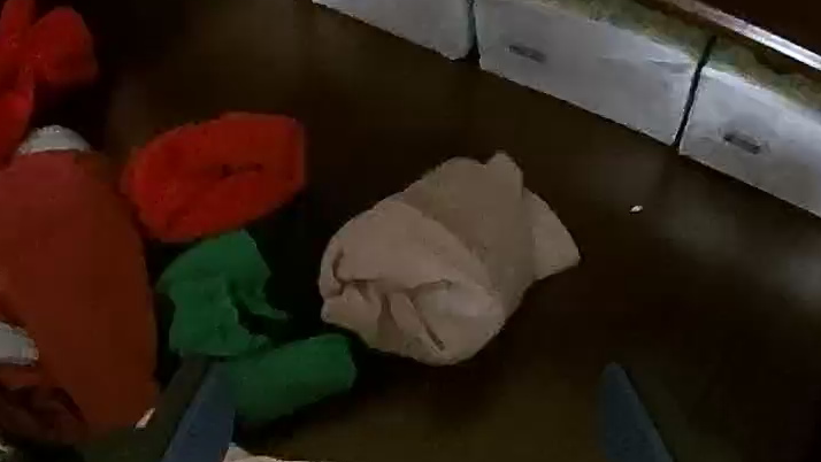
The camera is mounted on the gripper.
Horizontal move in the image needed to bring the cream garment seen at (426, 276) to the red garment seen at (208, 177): left.
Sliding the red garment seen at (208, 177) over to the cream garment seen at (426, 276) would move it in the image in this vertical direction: down.
